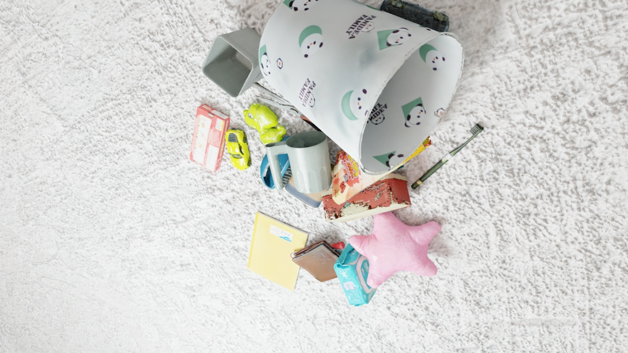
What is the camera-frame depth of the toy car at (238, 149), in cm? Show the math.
Edge pixels: (234, 128), (241, 170)
Physical size parallel to the image plane: about 9.8 cm
Apparent size = sqrt((241 - 234)^2 + (170 - 128)^2) = 43 px
Focal length: about 450 px
Distance = focal length * physical size / apparent size = 450 * 9.8 / 43 = 102.6 cm
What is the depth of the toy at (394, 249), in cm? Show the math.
Edge pixels: (349, 238), (432, 238)
Physical size parallel to the image plane: about 17.6 cm
Apparent size = 432 - 349 = 83 px
Distance = focal length * physical size / apparent size = 450 * 17.6 / 83 = 95.4 cm
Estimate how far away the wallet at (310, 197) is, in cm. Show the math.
Edge pixels: (285, 185), (330, 192)
Physical size parallel to the image plane: about 10.0 cm
Apparent size = sqrt((330 - 285)^2 + (192 - 185)^2) = 46 px
Distance = focal length * physical size / apparent size = 450 * 10.0 / 46 = 97.8 cm
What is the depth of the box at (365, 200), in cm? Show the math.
Edge pixels: (323, 209), (407, 188)
Physical size parallel to the image plane: about 17.5 cm
Apparent size = sqrt((407 - 323)^2 + (209 - 188)^2) = 87 px
Distance = focal length * physical size / apparent size = 450 * 17.5 / 87 = 90.5 cm
